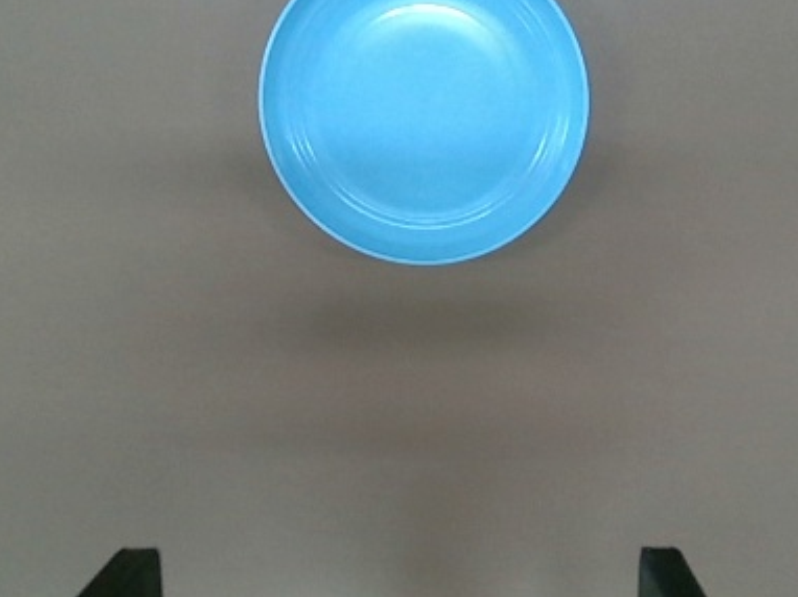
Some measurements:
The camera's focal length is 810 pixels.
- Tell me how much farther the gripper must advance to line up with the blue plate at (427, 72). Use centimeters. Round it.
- Roughly 35cm.
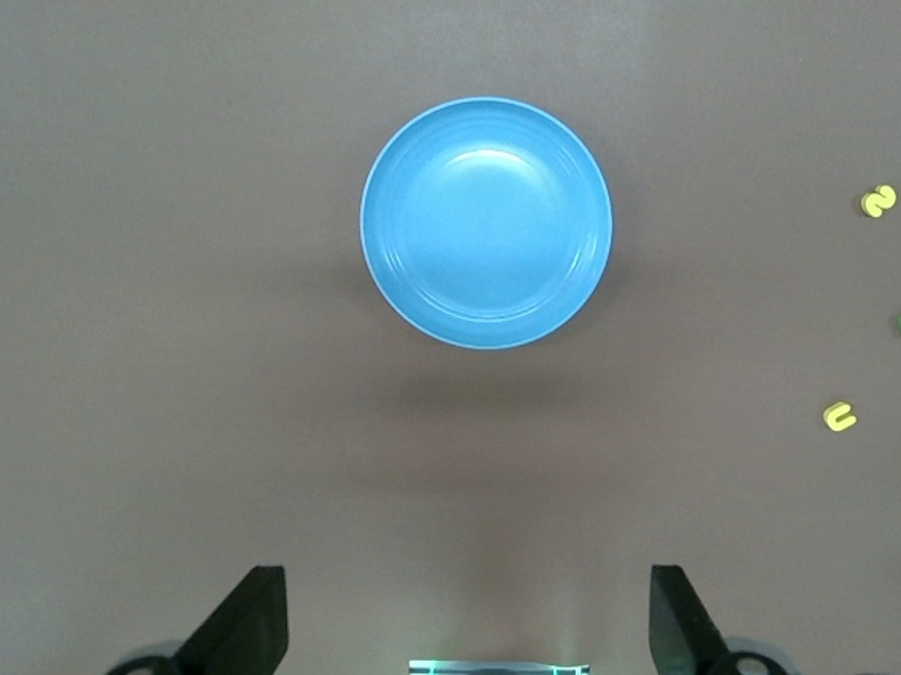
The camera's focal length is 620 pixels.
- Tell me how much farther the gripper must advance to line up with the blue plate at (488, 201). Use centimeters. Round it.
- Roughly 35cm.
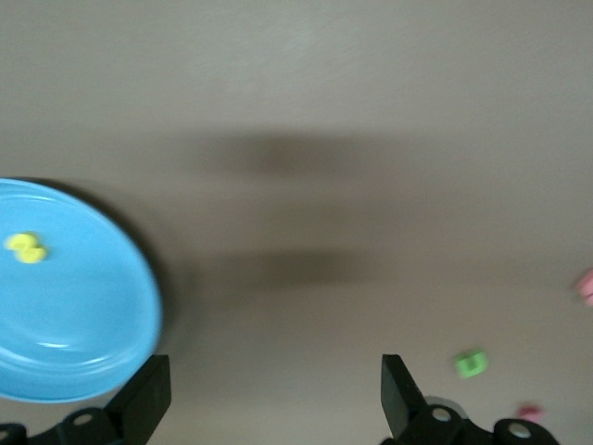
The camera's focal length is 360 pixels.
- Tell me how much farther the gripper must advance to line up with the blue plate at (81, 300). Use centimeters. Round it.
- Roughly 13cm.
